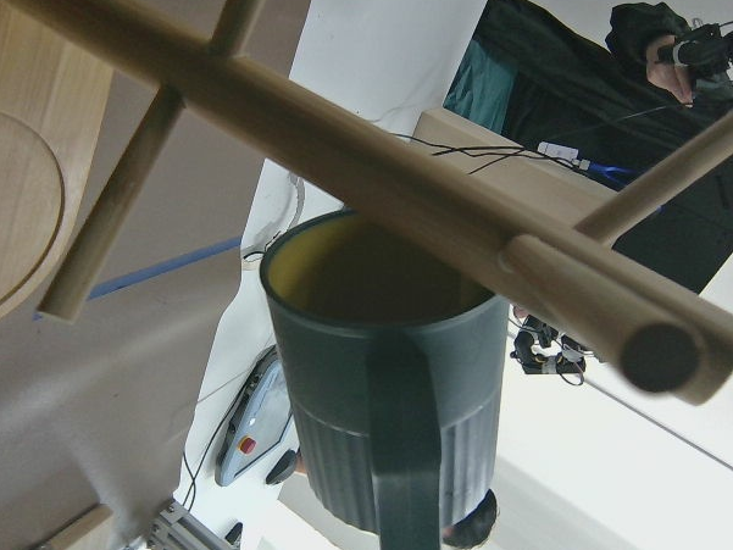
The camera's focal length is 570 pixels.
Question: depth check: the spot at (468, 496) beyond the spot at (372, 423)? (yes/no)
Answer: yes

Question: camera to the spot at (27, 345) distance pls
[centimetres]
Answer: The spot at (27, 345) sits about 34.8 cm away.

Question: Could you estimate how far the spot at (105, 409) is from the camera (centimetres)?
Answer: I'd say 46.2 cm.

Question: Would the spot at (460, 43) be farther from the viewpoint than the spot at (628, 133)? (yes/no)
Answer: no

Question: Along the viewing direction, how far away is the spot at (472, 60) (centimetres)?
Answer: That's 125.1 cm.

